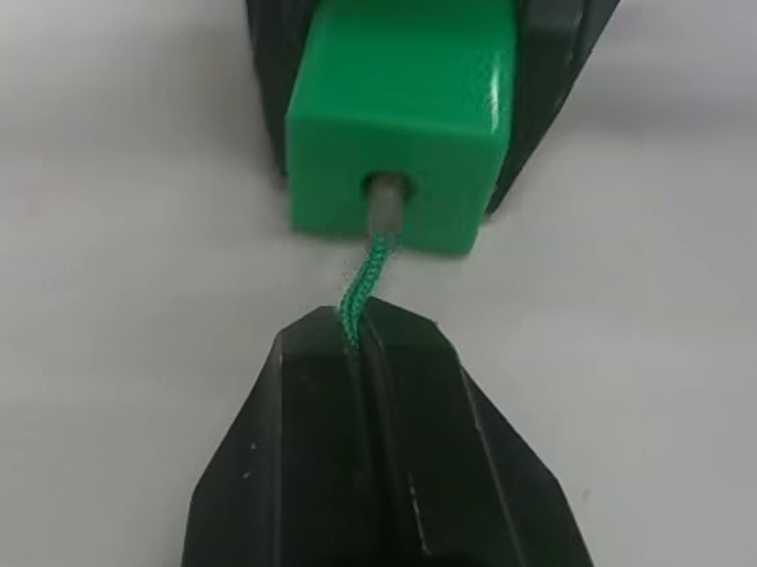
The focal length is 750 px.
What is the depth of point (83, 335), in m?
0.108
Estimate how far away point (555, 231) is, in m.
0.116
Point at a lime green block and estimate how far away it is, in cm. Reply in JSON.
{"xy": [408, 62], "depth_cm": 10.1}
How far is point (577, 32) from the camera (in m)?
0.102
